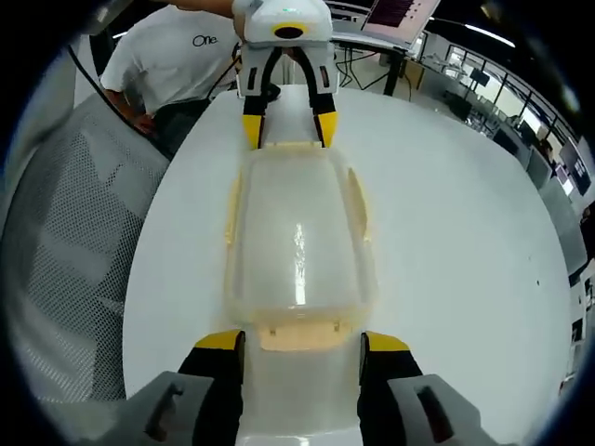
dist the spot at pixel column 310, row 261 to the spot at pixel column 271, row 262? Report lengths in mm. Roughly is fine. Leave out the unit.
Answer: 31
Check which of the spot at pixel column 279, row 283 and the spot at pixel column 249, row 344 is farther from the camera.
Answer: spot at pixel column 279, row 283
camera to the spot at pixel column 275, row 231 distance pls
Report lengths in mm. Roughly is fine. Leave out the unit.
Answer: 162
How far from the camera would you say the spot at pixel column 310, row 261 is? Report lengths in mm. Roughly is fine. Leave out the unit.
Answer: 150
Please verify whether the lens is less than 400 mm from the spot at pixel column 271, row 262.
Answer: Yes.
